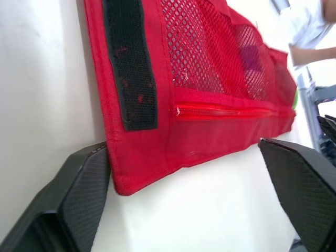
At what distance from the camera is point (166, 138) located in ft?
0.368

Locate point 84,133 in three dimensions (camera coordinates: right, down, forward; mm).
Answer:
(-37, 2, 89)

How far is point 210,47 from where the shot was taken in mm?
170

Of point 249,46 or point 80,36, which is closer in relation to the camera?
point 80,36

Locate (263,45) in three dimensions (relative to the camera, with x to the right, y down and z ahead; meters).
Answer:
(0.123, -0.107, 0.262)

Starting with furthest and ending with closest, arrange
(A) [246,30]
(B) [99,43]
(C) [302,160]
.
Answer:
(A) [246,30] → (B) [99,43] → (C) [302,160]

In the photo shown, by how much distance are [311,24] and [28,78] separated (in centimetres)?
120.2

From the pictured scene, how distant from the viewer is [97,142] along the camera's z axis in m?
0.090

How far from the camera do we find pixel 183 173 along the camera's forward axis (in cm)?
13.3

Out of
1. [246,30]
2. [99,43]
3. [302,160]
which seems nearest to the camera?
[302,160]

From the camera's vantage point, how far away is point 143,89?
0.328ft

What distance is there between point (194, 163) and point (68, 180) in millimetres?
88

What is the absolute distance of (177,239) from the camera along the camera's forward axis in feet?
0.388

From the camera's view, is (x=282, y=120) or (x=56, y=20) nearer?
(x=56, y=20)

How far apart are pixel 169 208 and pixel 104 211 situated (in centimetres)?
4.2

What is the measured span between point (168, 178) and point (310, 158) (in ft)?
0.244

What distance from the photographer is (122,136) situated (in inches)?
3.52

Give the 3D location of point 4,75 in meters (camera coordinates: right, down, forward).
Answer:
(-0.059, -0.019, 0.072)

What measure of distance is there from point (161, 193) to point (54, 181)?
66mm

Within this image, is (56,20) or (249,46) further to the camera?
(249,46)

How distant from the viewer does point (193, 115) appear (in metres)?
0.130

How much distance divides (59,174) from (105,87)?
42 millimetres

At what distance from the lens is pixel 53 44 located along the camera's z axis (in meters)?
0.087
